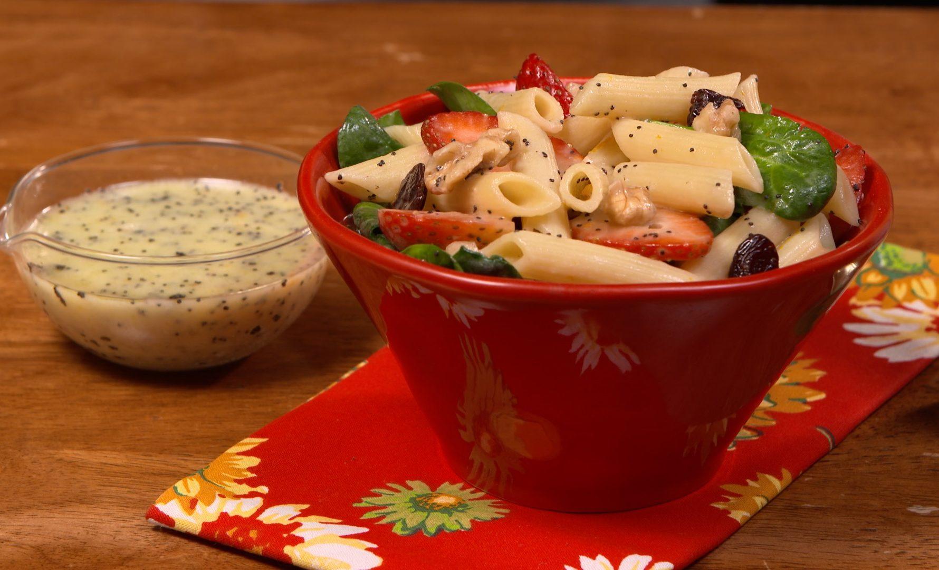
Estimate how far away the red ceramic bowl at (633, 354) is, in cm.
66.5
